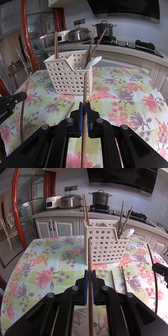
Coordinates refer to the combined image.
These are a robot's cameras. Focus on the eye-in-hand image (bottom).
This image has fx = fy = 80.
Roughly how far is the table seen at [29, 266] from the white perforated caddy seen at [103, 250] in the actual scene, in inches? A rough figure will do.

12 in

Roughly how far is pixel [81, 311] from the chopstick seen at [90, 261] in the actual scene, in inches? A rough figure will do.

5 in

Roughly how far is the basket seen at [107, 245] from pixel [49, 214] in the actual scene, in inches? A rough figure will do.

35 in

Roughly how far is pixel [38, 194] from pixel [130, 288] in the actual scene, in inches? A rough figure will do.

68 in

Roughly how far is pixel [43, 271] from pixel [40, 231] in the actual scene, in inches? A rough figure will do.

42 in

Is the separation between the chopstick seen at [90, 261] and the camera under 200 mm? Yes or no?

yes

